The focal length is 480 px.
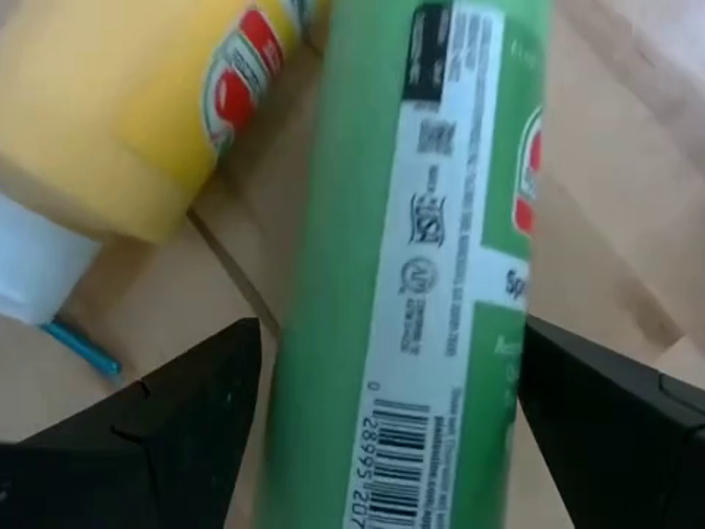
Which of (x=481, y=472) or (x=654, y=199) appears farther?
(x=654, y=199)

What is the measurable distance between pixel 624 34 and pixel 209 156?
12.4 centimetres

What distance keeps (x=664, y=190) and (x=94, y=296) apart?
0.159m

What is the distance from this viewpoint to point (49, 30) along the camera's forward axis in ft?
0.286

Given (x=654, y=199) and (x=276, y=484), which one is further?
(x=654, y=199)

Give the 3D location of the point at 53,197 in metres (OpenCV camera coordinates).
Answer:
(-0.057, -0.013, 0.090)

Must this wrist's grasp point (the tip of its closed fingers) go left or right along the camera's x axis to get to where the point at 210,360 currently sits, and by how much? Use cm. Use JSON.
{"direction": "left", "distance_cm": 3.4}

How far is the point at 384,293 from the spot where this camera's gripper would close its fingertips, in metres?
0.031

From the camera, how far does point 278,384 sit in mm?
92

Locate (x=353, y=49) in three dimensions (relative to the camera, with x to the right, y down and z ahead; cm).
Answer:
(0.0, -4.1, 9.1)

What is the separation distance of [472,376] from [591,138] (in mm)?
89

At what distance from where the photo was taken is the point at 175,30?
91 mm

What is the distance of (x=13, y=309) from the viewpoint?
0.098 m

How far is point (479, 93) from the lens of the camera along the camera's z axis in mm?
85

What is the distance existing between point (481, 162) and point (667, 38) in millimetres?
100

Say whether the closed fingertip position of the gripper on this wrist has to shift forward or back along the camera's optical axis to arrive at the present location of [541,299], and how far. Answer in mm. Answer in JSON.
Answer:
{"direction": "forward", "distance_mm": 20}

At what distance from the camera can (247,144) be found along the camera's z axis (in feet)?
0.440

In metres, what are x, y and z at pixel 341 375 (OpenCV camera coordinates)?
(-0.002, 0.019, 0.082)

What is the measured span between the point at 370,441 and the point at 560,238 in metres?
0.083

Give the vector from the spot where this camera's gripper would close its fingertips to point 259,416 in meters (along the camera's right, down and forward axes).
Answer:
(-0.035, 0.022, 0.016)

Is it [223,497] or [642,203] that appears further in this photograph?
[642,203]

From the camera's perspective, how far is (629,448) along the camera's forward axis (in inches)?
2.87

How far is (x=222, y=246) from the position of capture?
13.1 centimetres

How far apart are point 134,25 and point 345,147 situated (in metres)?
0.046

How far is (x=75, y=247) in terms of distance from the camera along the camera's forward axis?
10.2cm
